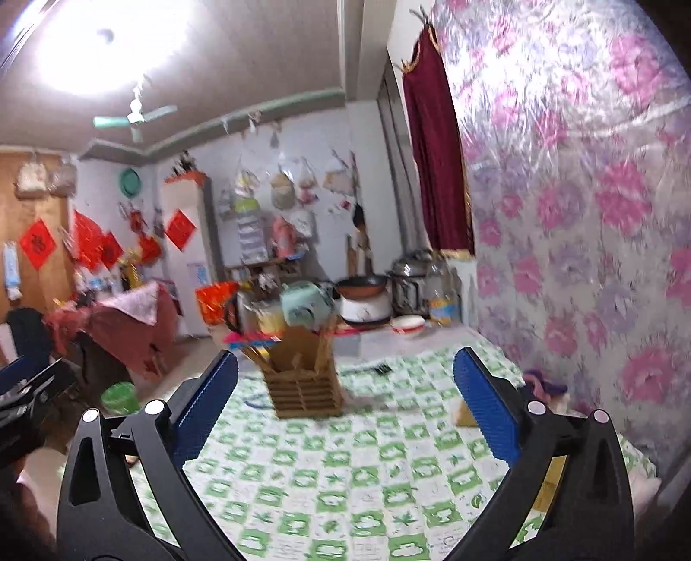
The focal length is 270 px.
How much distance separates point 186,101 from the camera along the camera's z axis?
154.5cm

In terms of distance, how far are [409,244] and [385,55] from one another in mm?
1705

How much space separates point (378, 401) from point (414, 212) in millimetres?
2169

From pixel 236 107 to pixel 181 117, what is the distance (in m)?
0.55

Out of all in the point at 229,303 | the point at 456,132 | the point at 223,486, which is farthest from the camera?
the point at 229,303

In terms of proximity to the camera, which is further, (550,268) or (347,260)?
(347,260)

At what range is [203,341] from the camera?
2480 mm

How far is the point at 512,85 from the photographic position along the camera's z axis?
0.39 metres

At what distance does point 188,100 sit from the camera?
1.55 m

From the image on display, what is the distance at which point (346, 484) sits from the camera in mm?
300

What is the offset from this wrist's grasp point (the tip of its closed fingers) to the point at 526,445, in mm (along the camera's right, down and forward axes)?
(48, 10, -81)

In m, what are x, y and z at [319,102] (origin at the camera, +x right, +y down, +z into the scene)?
(-0.263, -1.692, 2.194)

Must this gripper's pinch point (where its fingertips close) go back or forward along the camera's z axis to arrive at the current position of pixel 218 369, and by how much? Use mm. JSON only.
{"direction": "back", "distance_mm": 36}

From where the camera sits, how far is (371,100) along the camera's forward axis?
7.228 feet

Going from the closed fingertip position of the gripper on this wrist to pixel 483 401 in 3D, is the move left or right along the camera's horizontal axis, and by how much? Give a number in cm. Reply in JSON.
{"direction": "right", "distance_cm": 4.9}

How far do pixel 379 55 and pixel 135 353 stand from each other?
2727mm

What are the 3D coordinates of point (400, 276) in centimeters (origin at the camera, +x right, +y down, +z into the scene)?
(23.0, 0.3, 111.7)

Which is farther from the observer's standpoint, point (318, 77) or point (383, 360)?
point (318, 77)

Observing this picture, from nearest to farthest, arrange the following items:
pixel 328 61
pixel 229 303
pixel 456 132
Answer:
1. pixel 456 132
2. pixel 229 303
3. pixel 328 61

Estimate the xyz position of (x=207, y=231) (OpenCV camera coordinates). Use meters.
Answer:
(-1.438, -0.459, 2.476)

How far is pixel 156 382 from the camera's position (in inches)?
63.81

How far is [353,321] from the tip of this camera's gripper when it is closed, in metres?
1.00

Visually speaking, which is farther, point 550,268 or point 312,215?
point 312,215

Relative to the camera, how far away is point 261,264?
2.31 metres

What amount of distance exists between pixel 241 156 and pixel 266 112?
58.5cm

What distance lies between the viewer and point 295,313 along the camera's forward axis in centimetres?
111.0

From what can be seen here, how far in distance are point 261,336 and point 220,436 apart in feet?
2.59
